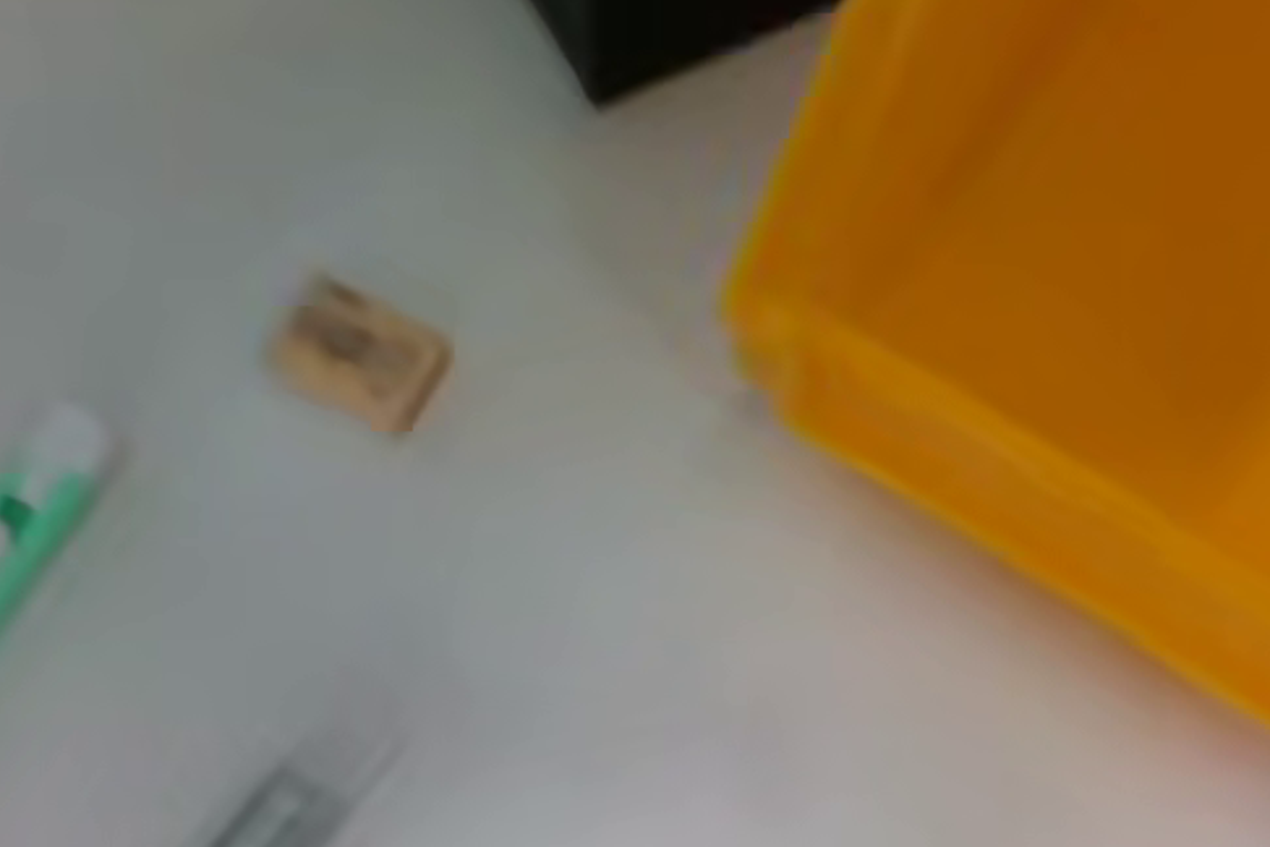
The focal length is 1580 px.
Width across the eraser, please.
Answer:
1.0 in
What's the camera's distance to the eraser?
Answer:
12.7 in
